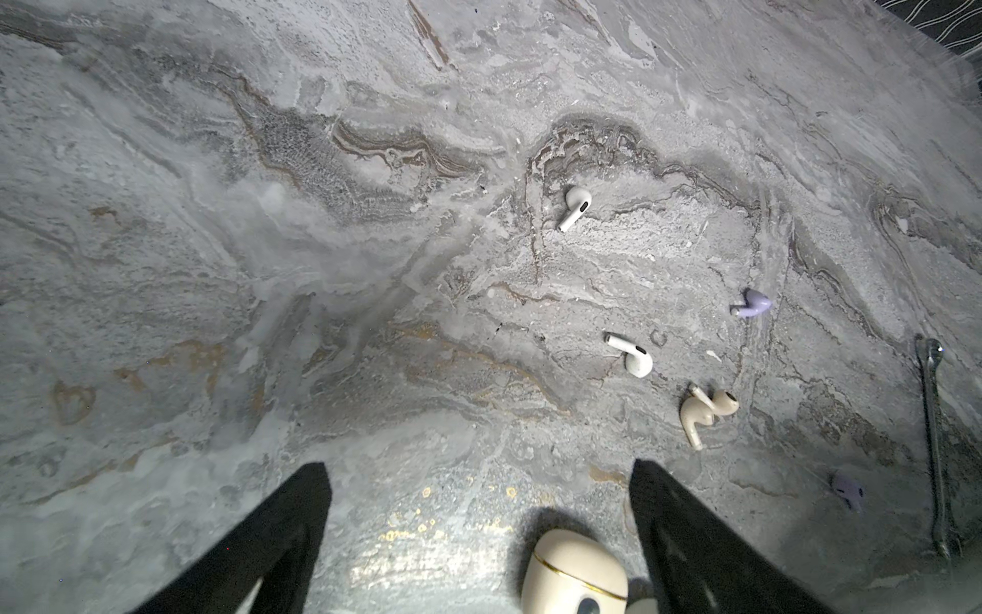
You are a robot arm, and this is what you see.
Q1. Nudging the white earbud at [639, 363] sideways with fingers on its right side in the camera's view: away from the gripper or toward the gripper?
A1. Toward the gripper.

Q2. If the robot grabbed at the view's centre and missed the lavender earbud at [758, 303], on which side of the lavender earbud at [758, 303] did that attempt land, left or right?
A2. Left.

Q3. Would the white earbud at [639, 363] be cut away before the middle if you cropped the photo bit by bit from its left side?
A3. No.

Q4. With sorted(objs, key=lambda o: o.x), would the lavender earbud at [758, 303] appear before or after a detection at the image's centre column?
A4. After.

